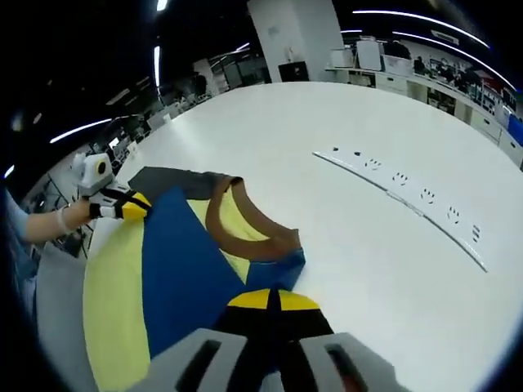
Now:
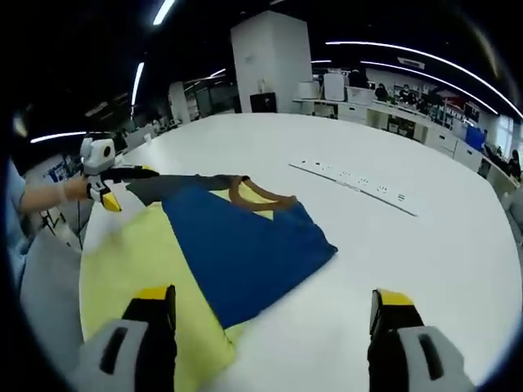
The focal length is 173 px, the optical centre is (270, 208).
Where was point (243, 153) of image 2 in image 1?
[250, 135]
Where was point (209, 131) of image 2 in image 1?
[226, 107]
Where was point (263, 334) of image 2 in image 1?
out of view
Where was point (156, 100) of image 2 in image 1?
[182, 79]
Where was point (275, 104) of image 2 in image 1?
[307, 74]
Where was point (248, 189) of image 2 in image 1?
[234, 204]
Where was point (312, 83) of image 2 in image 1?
[345, 51]
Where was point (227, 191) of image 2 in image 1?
[207, 205]
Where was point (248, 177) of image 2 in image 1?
[241, 179]
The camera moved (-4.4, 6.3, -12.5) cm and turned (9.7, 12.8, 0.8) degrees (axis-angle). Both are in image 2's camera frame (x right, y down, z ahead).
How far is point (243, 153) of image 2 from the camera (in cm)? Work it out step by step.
In image 1: (250, 135)
Lens distortion: too large to triangulate
Depth ≈ 47.6 cm
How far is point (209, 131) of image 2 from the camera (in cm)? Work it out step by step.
In image 1: (226, 107)
Lens distortion: too large to triangulate
Depth ≈ 84.1 cm
